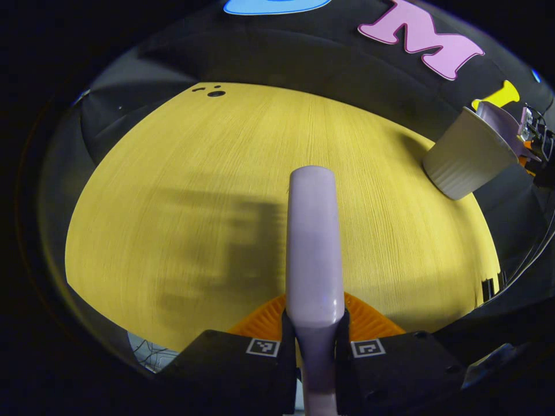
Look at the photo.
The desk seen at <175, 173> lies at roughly 276 mm from the camera.
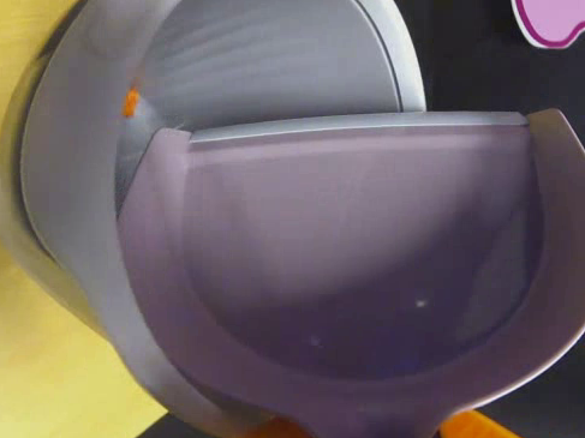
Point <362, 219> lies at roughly 166 mm from the camera.
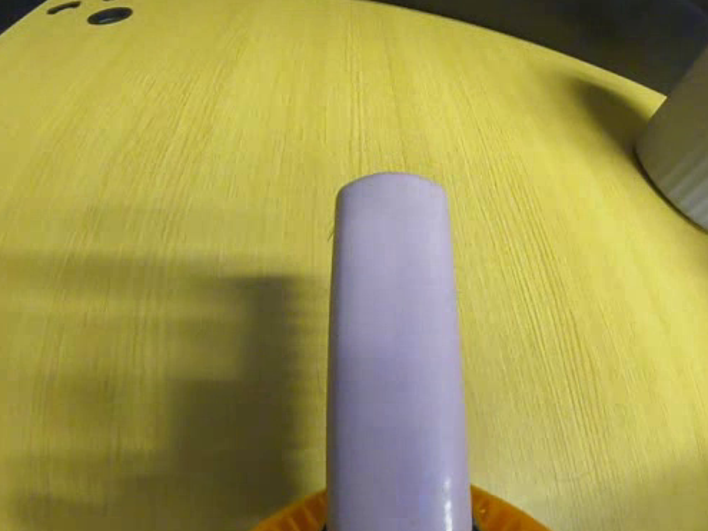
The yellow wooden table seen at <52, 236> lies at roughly 254 mm from the camera.
